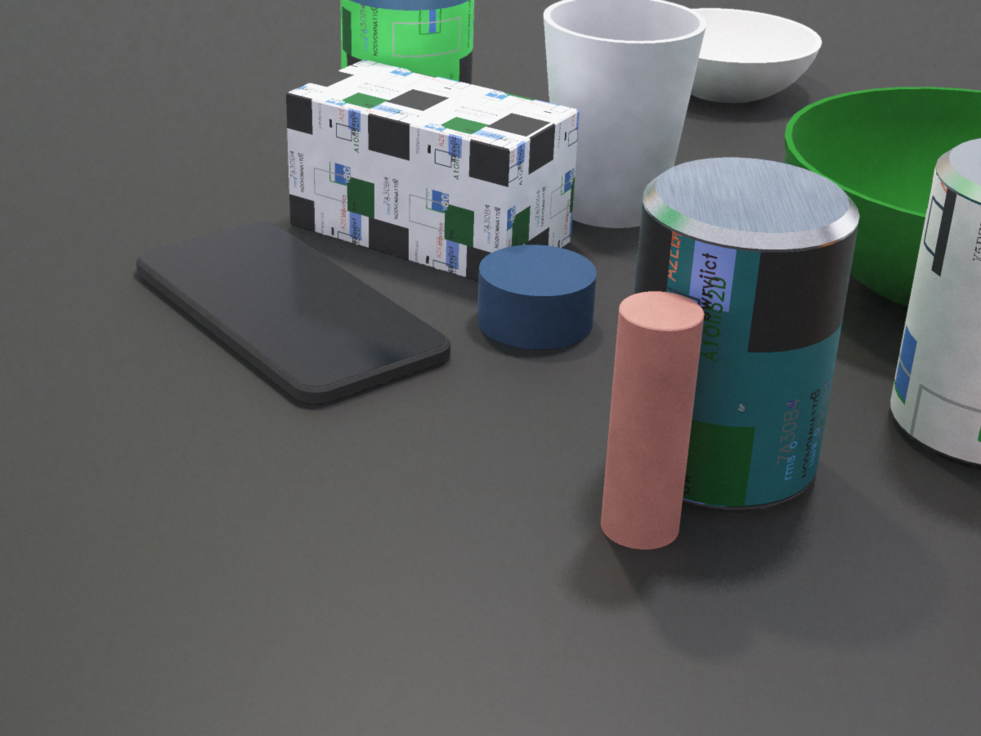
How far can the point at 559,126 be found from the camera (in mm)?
694

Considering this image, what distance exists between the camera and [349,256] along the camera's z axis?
2.358 ft

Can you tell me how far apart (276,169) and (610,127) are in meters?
0.192

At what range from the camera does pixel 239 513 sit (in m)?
0.532

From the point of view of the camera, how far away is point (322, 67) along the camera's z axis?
0.960 meters

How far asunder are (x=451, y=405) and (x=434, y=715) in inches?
7.03

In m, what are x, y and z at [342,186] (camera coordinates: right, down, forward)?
(-0.070, -0.086, 0.719)

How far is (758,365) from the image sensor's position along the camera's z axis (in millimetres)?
509

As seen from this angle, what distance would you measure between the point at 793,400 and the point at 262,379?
219 mm

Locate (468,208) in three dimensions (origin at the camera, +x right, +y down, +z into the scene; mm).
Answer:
(-10, -72, 685)

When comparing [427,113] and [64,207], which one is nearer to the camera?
[427,113]

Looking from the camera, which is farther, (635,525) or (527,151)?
(527,151)

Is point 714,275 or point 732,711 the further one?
point 714,275

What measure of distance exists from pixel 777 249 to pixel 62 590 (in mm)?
257

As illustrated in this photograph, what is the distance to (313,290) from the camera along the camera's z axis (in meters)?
0.668

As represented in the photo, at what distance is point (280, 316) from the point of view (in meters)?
0.645

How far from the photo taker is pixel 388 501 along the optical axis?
54.2 cm
